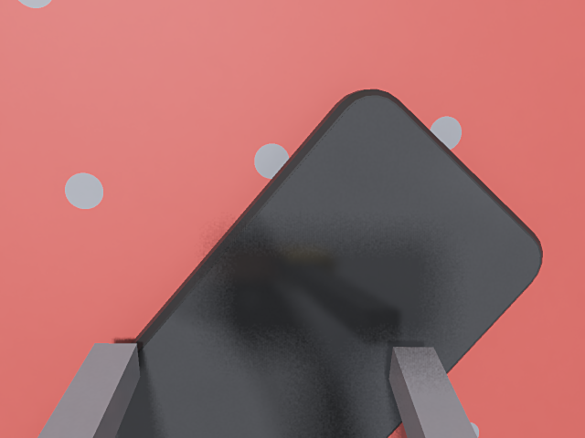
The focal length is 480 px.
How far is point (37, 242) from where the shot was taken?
4.64 inches

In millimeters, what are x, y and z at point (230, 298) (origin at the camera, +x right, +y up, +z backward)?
(-15, -20, -119)

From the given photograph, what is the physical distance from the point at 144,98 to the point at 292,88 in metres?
0.035

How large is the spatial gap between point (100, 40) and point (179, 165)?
33mm

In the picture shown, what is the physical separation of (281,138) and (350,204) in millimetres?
24

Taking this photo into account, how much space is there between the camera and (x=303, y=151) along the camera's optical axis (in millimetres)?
115

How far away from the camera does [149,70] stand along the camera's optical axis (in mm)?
113

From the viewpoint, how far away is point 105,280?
0.122 metres

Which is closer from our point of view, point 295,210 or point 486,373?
point 295,210

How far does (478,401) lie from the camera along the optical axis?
146 mm

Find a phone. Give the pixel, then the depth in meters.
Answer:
(333,287), 0.122 meters

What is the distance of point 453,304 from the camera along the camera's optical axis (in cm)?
12.8

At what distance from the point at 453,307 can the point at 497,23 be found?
74 millimetres

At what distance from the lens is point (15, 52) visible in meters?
0.108

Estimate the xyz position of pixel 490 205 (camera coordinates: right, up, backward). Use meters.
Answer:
(0.050, 0.003, -0.123)

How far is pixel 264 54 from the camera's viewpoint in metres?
0.116

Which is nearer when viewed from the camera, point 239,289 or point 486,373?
point 239,289
